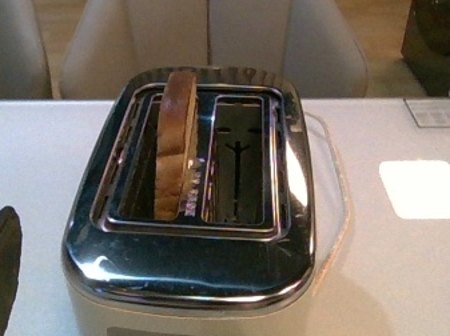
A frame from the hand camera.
Q1. Where do I need to move, side to side and up and down, to be pointing at the toaster seen at (190, 303)? Answer in centimetres. Return JSON. Use signs: + is left and up.
A1. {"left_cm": 1.1, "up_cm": -15.6}

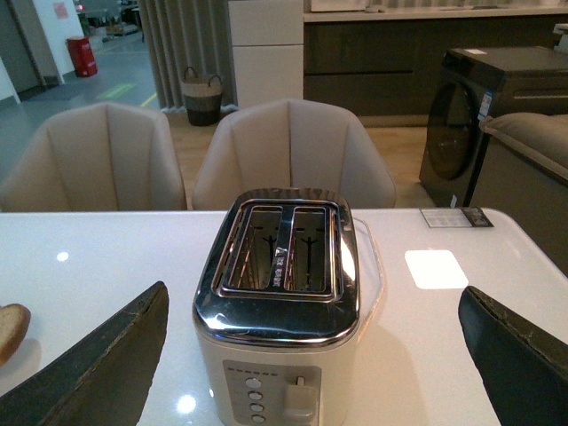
Q2. Where do I need to move, side to side and up and down, to be pointing at the toaster seen at (277, 299)? Answer in centimetres. Return JSON. Use signs: + is left and up.
A2. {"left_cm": 1.4, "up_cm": -14.8}

